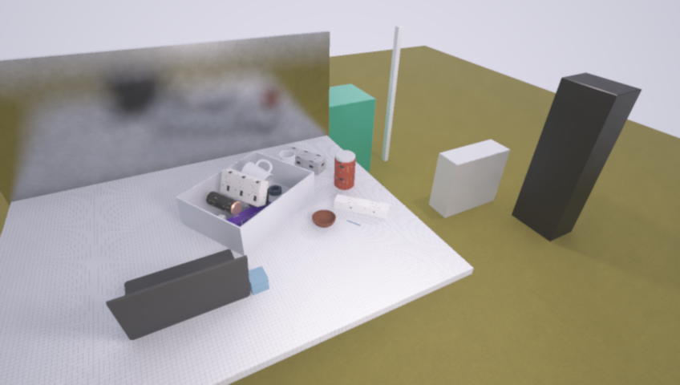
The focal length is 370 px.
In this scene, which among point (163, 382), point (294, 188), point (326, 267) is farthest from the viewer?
point (294, 188)

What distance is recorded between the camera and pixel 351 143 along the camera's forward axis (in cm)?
289.2

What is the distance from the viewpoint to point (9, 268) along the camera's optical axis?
1.157 m

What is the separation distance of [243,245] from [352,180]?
543 mm

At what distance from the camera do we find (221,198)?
1340mm

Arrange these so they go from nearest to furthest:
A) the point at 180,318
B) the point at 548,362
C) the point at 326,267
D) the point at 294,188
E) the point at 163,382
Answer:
1. the point at 163,382
2. the point at 180,318
3. the point at 326,267
4. the point at 294,188
5. the point at 548,362

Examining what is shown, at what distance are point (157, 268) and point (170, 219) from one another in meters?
0.248

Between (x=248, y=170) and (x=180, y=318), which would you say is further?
(x=248, y=170)

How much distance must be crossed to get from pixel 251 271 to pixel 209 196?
0.399m

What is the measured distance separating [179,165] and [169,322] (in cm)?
87.1

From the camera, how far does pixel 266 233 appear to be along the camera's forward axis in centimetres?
129.0

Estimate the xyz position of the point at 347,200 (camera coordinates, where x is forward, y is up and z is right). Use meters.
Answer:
(1.434, -0.029, 0.029)

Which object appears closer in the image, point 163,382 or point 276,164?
point 163,382

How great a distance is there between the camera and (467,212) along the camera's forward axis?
106.58 inches

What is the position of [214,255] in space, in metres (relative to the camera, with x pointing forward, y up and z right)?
(1.209, -0.204, -0.406)

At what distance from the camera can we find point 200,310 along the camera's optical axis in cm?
101.5

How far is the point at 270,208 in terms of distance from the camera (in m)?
1.264

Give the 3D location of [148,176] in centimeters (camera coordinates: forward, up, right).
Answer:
(160.7, 7.1, -82.2)

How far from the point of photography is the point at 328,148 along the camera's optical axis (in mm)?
1851

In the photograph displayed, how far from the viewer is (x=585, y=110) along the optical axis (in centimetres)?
205.0

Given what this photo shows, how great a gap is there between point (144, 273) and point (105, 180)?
0.627m

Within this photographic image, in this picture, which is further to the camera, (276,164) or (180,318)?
(276,164)

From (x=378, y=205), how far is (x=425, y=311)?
87.2 centimetres
